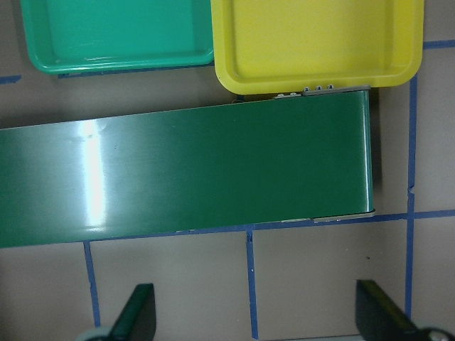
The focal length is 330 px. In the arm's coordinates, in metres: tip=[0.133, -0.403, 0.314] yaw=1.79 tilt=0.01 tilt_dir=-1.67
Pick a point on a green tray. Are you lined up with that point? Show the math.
Green tray: at (73, 35)
Where the gripper would land: (241, 195)
Offset right in the image ≈ -0.222 m
Offset up in the image ≈ 0.213 m
Image right, in the arm's axes = (cos(yaw), sin(yaw)) = (cos(1.79), sin(1.79)) = (-0.217, 0.976)
Image up, in the arm's axes = (-sin(yaw), cos(yaw)) = (-0.976, -0.217)
Move = offset right × image right + offset up × image up = -0.222 × (-0.217, 0.976) + 0.213 × (-0.976, -0.217) = (-0.160, -0.263) m
Target = tip + move = (0.133, -0.403) + (-0.160, -0.263) = (-0.027, -0.666) m
Length of the move = √((-0.160)² + (-0.263)²) = 0.308 m
Lined up (within 0.02 m)? 0.308 ≥ 0.02, so no
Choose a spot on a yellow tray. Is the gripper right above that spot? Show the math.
Yellow tray: at (283, 45)
Where the gripper would land: (241, 195)
Offset right in the image ≈ 0.061 m
Offset up in the image ≈ 0.193 m
Image right, in the arm's axes = (cos(yaw), sin(yaw)) = (cos(1.79), sin(1.79)) = (-0.217, 0.976)
Image up, in the arm's axes = (-sin(yaw), cos(yaw)) = (-0.976, -0.217)
Move = offset right × image right + offset up × image up = 0.061 × (-0.217, 0.976) + 0.193 × (-0.976, -0.217) = (-0.202, 0.018) m
Target = tip + move = (0.133, -0.403) + (-0.202, 0.018) = (-0.069, -0.385) m
Length of the move = √((-0.202)² + 0.018²) = 0.203 m
Lined up (within 0.02 m)? 0.203 ≥ 0.02, so no
